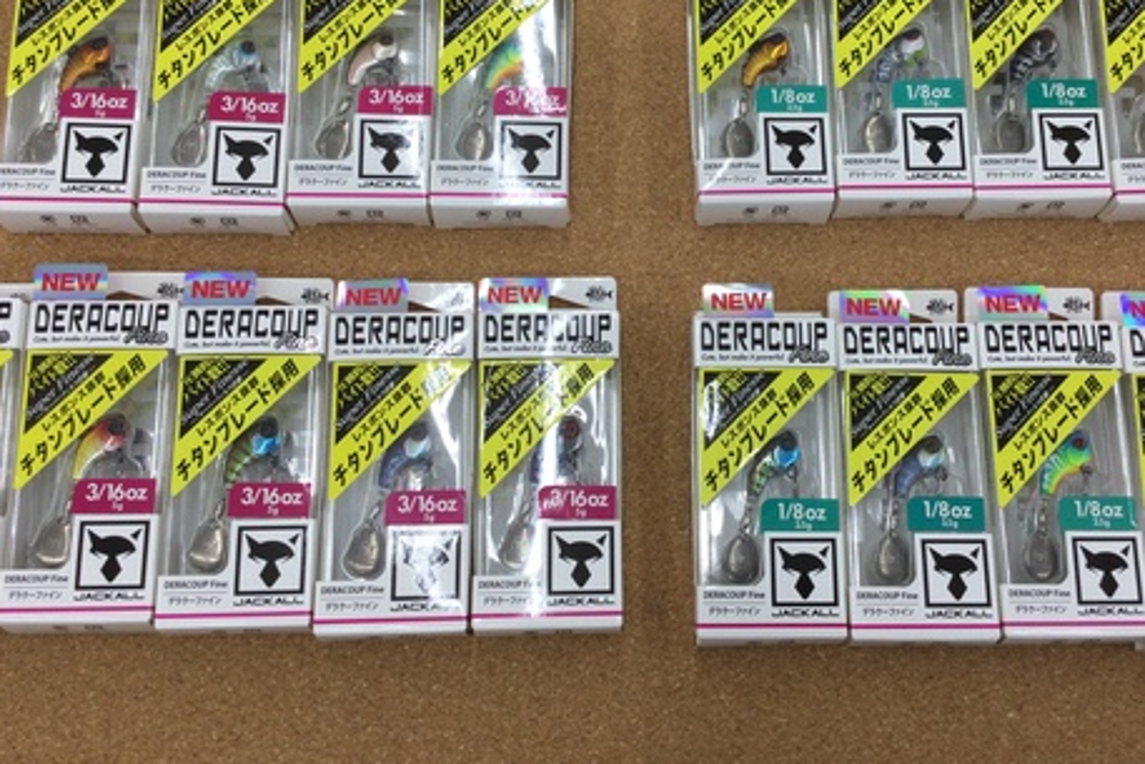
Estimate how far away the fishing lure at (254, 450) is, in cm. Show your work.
Edges: (254, 277), (232, 630)
Physical span: about 12.1 cm
Apparent span = sqrt((254 - 232)^2 + (630 - 277)^2) = 354 px
Focal length: about 1340 px
Distance = focal length * physical span / apparent span = 1340 * 12.1 / 354 = 45.8 cm
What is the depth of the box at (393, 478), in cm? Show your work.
Edges: (400, 280), (391, 634)
Physical span: about 12.1 cm
Apparent span = sqrt((400 - 391)^2 + (634 - 280)^2) = 354 px
Distance = focal length * physical span / apparent span = 1340 * 12.1 / 354 = 45.8 cm
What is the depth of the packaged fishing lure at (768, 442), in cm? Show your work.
Edges: (763, 289), (770, 643)
Physical span: about 12.4 cm
Apparent span = sqrt((770 - 763)^2 + (643 - 289)^2) = 354 px
Distance = focal length * physical span / apparent span = 1340 * 12.4 / 354 = 46.9 cm
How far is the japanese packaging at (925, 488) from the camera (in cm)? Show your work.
Edges: (903, 289), (926, 643)
Physical span: about 12.4 cm
Apparent span = sqrt((926 - 903)^2 + (643 - 289)^2) = 355 px
Distance = focal length * physical span / apparent span = 1340 * 12.4 / 355 = 46.8 cm
